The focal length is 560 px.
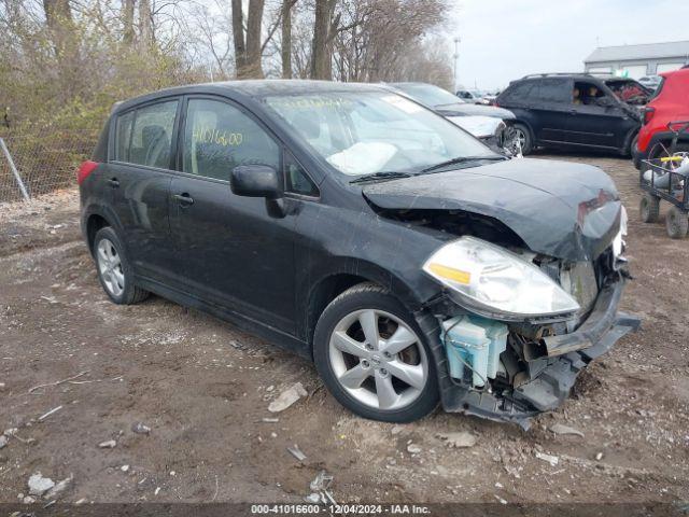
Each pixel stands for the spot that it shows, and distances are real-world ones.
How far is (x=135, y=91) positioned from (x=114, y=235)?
8.06 metres

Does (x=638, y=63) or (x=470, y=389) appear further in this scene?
(x=638, y=63)

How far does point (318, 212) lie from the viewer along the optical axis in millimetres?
3043

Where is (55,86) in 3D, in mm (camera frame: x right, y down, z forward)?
(-5494, -3264, 10672)

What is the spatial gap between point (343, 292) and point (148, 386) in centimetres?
147

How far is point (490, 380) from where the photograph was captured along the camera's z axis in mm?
2727

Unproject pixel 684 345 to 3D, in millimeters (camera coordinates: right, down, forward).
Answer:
(2282, 582, 3771)

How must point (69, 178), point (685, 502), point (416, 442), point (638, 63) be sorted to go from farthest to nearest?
point (638, 63) → point (69, 178) → point (416, 442) → point (685, 502)

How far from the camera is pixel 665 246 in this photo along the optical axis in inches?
236

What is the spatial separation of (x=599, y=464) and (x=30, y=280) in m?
5.41

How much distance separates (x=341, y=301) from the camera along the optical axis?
293 cm

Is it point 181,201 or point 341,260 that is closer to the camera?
point 341,260

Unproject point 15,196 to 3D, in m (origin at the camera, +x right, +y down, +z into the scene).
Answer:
(-5.43, -1.02, 9.27)

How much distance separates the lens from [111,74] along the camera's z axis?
11.5 meters

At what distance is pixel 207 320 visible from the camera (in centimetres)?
450

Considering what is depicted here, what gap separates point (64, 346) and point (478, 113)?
8.10 m

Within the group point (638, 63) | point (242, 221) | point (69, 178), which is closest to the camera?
point (242, 221)

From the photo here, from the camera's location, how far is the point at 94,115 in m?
10.4

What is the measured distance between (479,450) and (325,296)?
1.12m

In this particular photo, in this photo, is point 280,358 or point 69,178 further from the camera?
point 69,178

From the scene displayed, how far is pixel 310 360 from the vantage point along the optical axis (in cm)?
327

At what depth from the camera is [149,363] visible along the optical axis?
383 cm

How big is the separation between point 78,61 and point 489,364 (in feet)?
36.5
